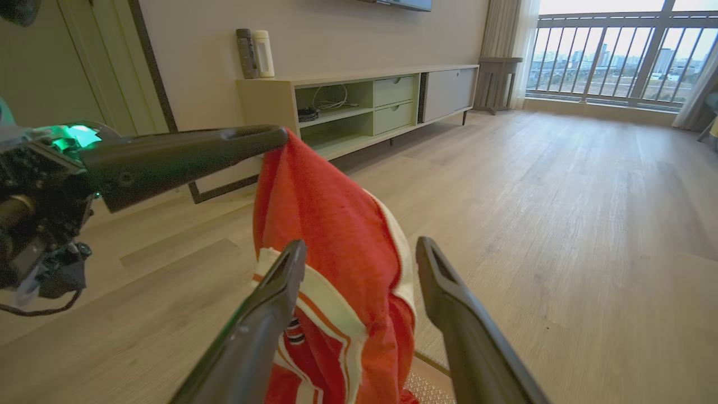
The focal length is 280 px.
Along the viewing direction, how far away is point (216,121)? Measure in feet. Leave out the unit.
4.2
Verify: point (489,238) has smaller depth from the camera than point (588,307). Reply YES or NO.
NO
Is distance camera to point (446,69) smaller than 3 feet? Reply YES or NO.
NO
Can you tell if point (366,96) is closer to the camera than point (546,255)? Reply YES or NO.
NO
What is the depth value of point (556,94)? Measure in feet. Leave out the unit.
10.8
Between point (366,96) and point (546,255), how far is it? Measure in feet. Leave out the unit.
3.7
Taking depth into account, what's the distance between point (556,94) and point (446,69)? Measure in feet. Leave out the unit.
7.4
